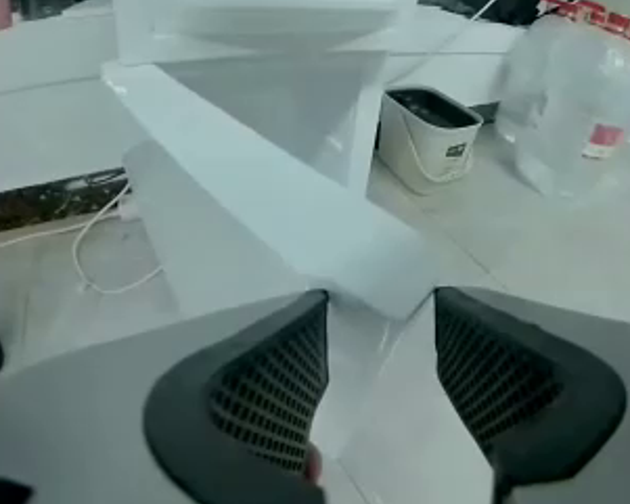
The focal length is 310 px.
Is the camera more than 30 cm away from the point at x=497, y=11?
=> Yes
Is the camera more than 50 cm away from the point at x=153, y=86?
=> No
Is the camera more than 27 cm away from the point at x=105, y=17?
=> Yes
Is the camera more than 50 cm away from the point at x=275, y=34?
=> No
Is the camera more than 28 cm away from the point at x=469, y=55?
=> Yes
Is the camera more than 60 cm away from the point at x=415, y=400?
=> No
